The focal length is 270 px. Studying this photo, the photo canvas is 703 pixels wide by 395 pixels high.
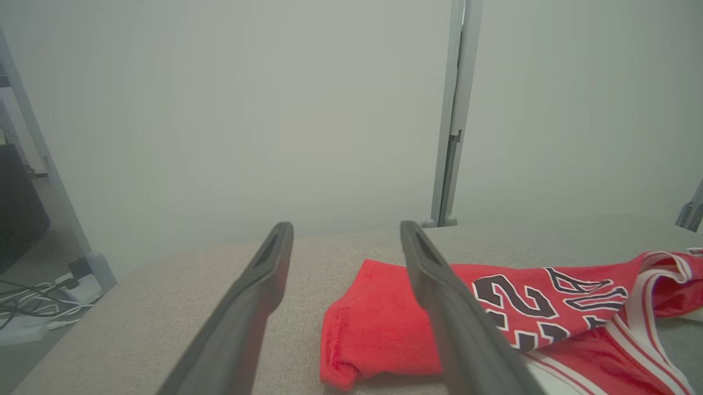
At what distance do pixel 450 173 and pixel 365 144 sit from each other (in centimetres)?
27.0

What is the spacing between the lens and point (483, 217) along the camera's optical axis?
2.789ft

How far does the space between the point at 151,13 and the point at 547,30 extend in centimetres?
91.3

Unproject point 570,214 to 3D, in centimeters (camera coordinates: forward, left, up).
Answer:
(88.9, -74.6, -1.5)

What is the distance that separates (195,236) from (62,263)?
3.135 ft

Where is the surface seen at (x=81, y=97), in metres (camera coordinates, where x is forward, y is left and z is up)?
(0.571, 0.602, 0.252)

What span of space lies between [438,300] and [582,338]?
0.280m

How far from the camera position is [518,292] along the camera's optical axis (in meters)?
0.266

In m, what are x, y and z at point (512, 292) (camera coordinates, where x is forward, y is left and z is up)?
(0.263, -0.160, -0.081)

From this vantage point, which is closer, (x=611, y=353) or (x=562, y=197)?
(x=611, y=353)

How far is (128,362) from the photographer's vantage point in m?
0.268

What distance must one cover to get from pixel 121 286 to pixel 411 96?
70.4 cm

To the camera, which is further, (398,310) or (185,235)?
(185,235)

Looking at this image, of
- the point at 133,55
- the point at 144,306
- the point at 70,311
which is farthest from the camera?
the point at 70,311

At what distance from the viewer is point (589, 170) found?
0.828 m

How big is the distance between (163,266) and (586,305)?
0.578 m

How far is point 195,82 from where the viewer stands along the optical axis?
0.596 metres

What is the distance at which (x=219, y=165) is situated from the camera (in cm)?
67.7

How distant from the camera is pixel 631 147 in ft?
2.661

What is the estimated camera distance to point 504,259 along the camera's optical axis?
1.306 feet

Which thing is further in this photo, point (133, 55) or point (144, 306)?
point (133, 55)

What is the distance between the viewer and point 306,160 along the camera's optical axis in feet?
2.305

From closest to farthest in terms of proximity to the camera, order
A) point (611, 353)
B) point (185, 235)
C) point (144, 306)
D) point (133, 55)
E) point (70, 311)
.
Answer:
point (611, 353) < point (144, 306) < point (133, 55) < point (185, 235) < point (70, 311)
